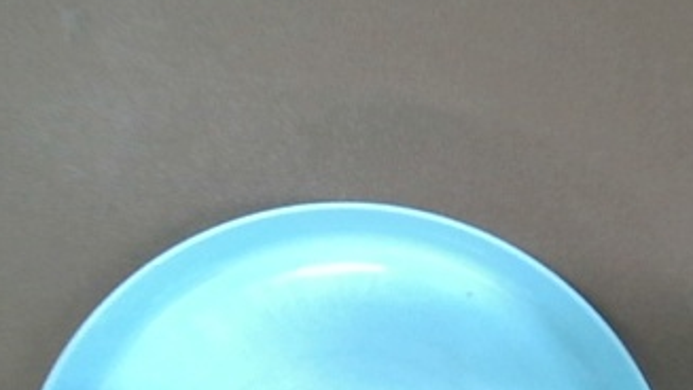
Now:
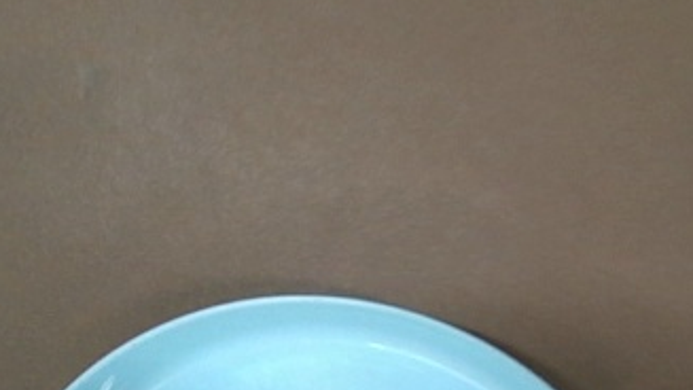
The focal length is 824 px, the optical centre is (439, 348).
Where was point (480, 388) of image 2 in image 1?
[476, 276]
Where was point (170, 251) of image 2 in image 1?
[171, 179]
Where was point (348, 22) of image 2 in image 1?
out of view
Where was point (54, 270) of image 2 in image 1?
[58, 208]
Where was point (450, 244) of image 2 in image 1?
[434, 150]
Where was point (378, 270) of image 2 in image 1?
[370, 179]
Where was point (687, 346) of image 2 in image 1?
[653, 223]
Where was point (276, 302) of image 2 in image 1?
[284, 213]
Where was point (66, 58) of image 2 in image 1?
[49, 2]
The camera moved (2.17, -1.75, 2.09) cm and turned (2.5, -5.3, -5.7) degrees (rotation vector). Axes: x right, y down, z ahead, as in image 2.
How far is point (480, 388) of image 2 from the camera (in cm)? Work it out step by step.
Match in image 1: (476, 276)
Lens distortion: small
With the camera's turn undone = (476, 276) rotated by (-2.5, 5.3, 5.7) degrees = (558, 319)
Shift in x = 558 - 480 = 78 px
Pixels from centre = 558 - 439 = 119 px
Depth = (focal length * move right - pixels from centre * move ahead) / shift = (824 * 2.17 - 119 * 2.09) / 78 = (1788.08 - 248.71) / 78 = 1539.37 / 78 = 19.7 cm
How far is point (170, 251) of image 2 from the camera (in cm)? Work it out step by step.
Match in image 1: (171, 179)
Lens distortion: small
With the camera's turn undone = (171, 179) rotated by (-2.5, 5.3, 5.7) degrees = (270, 199)
Shift in x = 270 - 170 = 100 px
Pixels from centre = 270 - 439 = -169 px
Depth = (focal length * move right - pixels from centre * move ahead) / shift = (824 * 2.17 - (-169) * 2.09) / 100 = (1788.08 - (-353.21)) / 100 = 2141.29 / 100 = 21.4 cm
